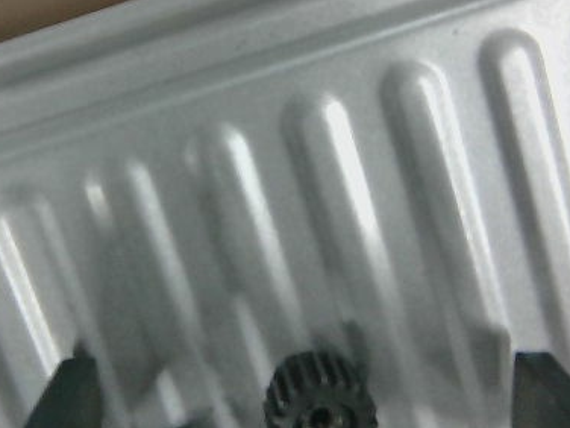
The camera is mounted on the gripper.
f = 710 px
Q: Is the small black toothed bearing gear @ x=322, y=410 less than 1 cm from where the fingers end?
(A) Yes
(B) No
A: (B) No
